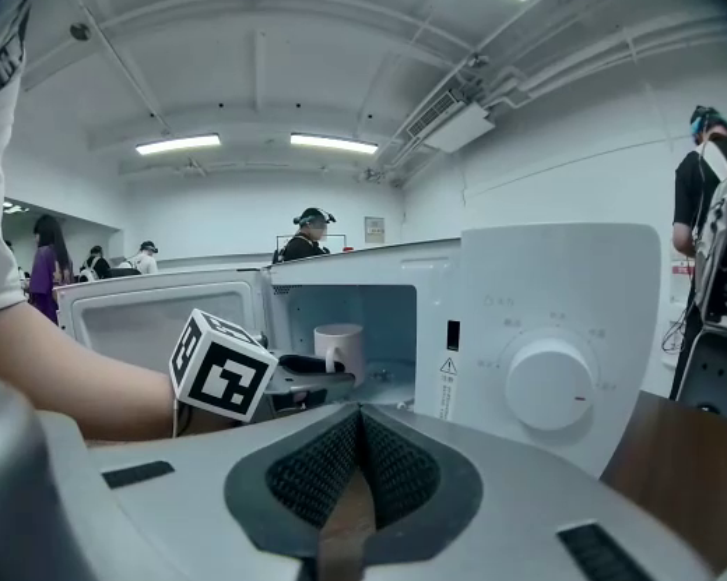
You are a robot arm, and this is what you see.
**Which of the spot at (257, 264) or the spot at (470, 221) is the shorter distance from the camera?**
spot at (470, 221)

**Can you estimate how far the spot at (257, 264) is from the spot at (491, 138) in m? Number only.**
4.23

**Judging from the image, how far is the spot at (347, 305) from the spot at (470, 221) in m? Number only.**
3.01

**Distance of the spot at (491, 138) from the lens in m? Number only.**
2.28

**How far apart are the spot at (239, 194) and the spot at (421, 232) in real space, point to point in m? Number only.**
3.49

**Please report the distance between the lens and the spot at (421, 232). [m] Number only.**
3.95

